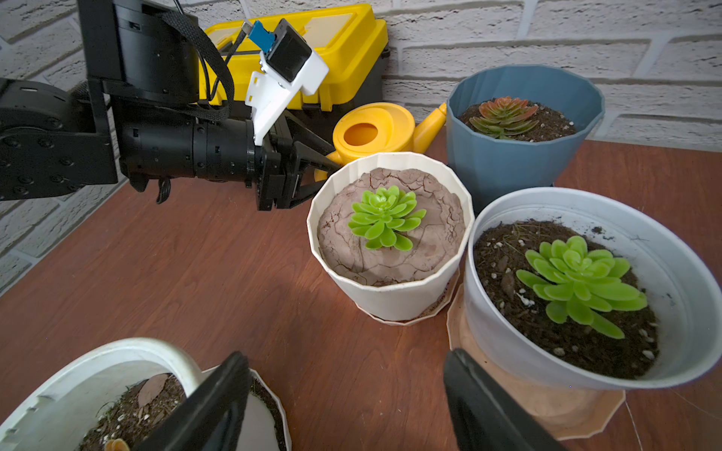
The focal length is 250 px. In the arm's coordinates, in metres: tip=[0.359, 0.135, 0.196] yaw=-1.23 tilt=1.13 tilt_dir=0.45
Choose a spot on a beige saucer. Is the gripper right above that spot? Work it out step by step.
Beige saucer: at (575, 414)
Spot straight below the gripper: (393, 405)
Gap right in the picture: about 0.148 m
Gap up in the picture: about -0.007 m
Picture right, in the arm's axes = (cos(yaw), sin(yaw)) = (cos(-1.23), sin(-1.23)) = (0.334, -0.942)
Picture up, in the arm's axes = (-sin(yaw), cos(yaw)) = (0.942, 0.334)
Move = gap right * picture right + gap up * picture up = 0.148 * (0.334, -0.942) + (-0.007) * (0.942, 0.334) = (0.043, -0.142) m
Target = tip + move = (0.359, 0.135) + (0.043, -0.142) = (0.402, -0.007) m
Length of the move = sqrt(0.043^2 + (-0.142)^2) = 0.148 m
Lined up (within 0.02 m)? 0.148 >= 0.02, so no
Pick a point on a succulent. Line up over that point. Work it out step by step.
Succulent: at (382, 217)
Spot straight below the gripper: (393, 405)
Gap right in the picture: about 0.012 m (as if seen from straight overhead; perspective puts the point's pixel left of the landing spot)
Gap up in the picture: about 0.116 m
Picture right, in the arm's axes = (cos(yaw), sin(yaw)) = (cos(-1.23), sin(-1.23)) = (0.334, -0.942)
Picture up, in the arm's axes = (-sin(yaw), cos(yaw)) = (0.942, 0.334)
Move = gap right * picture right + gap up * picture up = 0.012 * (0.334, -0.942) + 0.116 * (0.942, 0.334) = (0.113, 0.027) m
Target = tip + move = (0.359, 0.135) + (0.113, 0.027) = (0.472, 0.162) m
Length of the move = sqrt(0.113^2 + 0.027^2) = 0.116 m
Already lined up (within 0.02 m)? 0.116 >= 0.02, so no
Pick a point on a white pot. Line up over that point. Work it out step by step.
White pot: at (395, 303)
Spot straight below the gripper: (393, 405)
Gap right in the picture: about 0.014 m
Gap up in the picture: about 0.059 m
Picture right, in the arm's axes = (cos(yaw), sin(yaw)) = (cos(-1.23), sin(-1.23)) = (0.334, -0.942)
Picture up, in the arm's axes = (-sin(yaw), cos(yaw)) = (0.942, 0.334)
Move = gap right * picture right + gap up * picture up = 0.014 * (0.334, -0.942) + 0.059 * (0.942, 0.334) = (0.060, 0.007) m
Target = tip + move = (0.359, 0.135) + (0.060, 0.007) = (0.419, 0.142) m
Length of the move = sqrt(0.060^2 + 0.007^2) = 0.060 m
Already lined up (within 0.02 m)? 0.060 >= 0.02, so no
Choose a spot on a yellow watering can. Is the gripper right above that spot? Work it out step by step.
Yellow watering can: at (377, 127)
Spot straight below the gripper: (393, 405)
Gap right in the picture: about 0.017 m (as if seen from straight overhead; perspective puts the point's pixel left of the landing spot)
Gap up in the picture: about 0.238 m
Picture right, in the arm's axes = (cos(yaw), sin(yaw)) = (cos(-1.23), sin(-1.23)) = (0.334, -0.942)
Picture up, in the arm's axes = (-sin(yaw), cos(yaw)) = (0.942, 0.334)
Move = gap right * picture right + gap up * picture up = 0.017 * (0.334, -0.942) + 0.238 * (0.942, 0.334) = (0.230, 0.063) m
Target = tip + move = (0.359, 0.135) + (0.230, 0.063) = (0.589, 0.198) m
Length of the move = sqrt(0.230^2 + 0.063^2) = 0.238 m
Lined up (within 0.02 m)? 0.238 >= 0.02, so no
